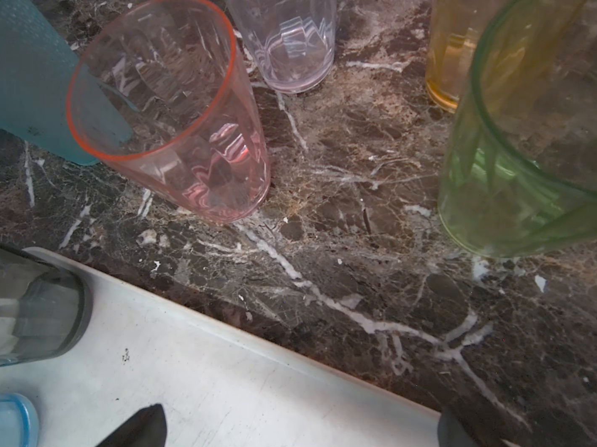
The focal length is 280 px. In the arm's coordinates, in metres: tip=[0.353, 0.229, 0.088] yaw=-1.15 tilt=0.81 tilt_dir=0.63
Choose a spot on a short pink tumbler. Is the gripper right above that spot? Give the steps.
Short pink tumbler: at (163, 62)
Where the gripper would land: (323, 398)
Gap right in the picture ≈ -0.072 m
Gap up in the picture ≈ 0.164 m
Picture right, in the arm's axes = (cos(yaw), sin(yaw)) = (cos(-1.15), sin(-1.15)) = (0.408, -0.913)
Picture up, in the arm's axes = (-sin(yaw), cos(yaw)) = (0.913, 0.408)
Move = gap right × picture right + gap up × picture up = -0.072 × (0.408, -0.913) + 0.164 × (0.913, 0.408) = (0.120, 0.133) m
New position = tip + move = (0.353, 0.229) + (0.120, 0.133) = (0.473, 0.362) m
Distance to move = √(0.120² + 0.133²) = 0.179 m
Lined up (within 0.02 m)? 0.179 ≥ 0.02, so no
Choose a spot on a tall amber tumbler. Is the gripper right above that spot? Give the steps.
Tall amber tumbler: at (459, 22)
Where the gripper would land: (323, 398)
Gap right in the picture ≈ 0.083 m
Gap up in the picture ≈ 0.173 m
Picture right, in the arm's axes = (cos(yaw), sin(yaw)) = (cos(-1.15), sin(-1.15)) = (0.408, -0.913)
Picture up, in the arm's axes = (-sin(yaw), cos(yaw)) = (0.913, 0.408)
Move = gap right × picture right + gap up × picture up = 0.083 × (0.408, -0.913) + 0.173 × (0.913, 0.408) = (0.192, -0.005) m
New position = tip + move = (0.353, 0.229) + (0.192, -0.005) = (0.545, 0.224) m
Distance to move = √(0.192² + (-0.005)²) = 0.192 m
Lined up (within 0.02 m)? 0.192 ≥ 0.02, so no
